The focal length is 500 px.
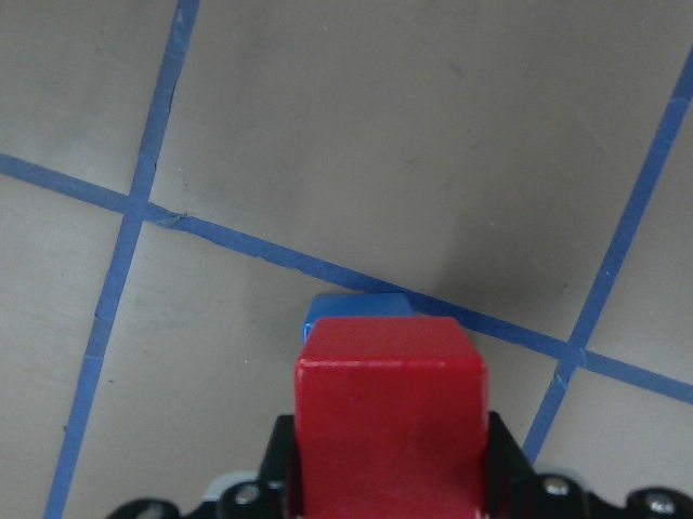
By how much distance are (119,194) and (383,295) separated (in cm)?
14.2

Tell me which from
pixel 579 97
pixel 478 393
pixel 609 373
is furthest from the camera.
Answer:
pixel 609 373

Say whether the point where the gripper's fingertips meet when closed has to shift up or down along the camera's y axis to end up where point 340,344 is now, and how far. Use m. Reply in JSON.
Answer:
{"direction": "up", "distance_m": 0.035}

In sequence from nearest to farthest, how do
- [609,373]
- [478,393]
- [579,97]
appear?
[478,393] → [579,97] → [609,373]

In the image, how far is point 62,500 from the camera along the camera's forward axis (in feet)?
0.922

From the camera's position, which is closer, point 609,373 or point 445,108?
point 445,108

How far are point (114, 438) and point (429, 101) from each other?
0.804ft

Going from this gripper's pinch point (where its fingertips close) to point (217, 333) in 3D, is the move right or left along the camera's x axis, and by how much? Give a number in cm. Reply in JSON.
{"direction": "left", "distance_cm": 8.2}

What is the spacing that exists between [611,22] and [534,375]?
179 millimetres

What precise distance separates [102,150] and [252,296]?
0.341 ft

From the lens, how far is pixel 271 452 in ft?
0.428

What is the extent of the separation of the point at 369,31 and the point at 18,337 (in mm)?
241

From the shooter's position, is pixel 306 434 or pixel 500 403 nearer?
pixel 306 434

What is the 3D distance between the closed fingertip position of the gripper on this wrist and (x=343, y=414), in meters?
0.038

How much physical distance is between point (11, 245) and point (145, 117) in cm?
9.8

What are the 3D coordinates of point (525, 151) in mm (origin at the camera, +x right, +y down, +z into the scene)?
(85, -51, 246)

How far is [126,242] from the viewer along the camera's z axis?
0.839 ft

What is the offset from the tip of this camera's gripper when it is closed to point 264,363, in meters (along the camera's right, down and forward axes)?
(-0.058, -0.003, 0.106)

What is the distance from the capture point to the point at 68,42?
24.0 cm

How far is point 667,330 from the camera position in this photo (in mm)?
260

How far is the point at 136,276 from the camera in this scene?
0.848ft

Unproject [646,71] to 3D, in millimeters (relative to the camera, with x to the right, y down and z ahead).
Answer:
(141, -88, 239)

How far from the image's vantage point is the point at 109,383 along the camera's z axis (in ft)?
0.882

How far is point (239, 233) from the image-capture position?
0.254 m

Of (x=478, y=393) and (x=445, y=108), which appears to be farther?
(x=445, y=108)

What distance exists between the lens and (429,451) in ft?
0.427

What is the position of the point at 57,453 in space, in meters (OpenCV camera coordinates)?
(-0.164, 0.110, 0.276)
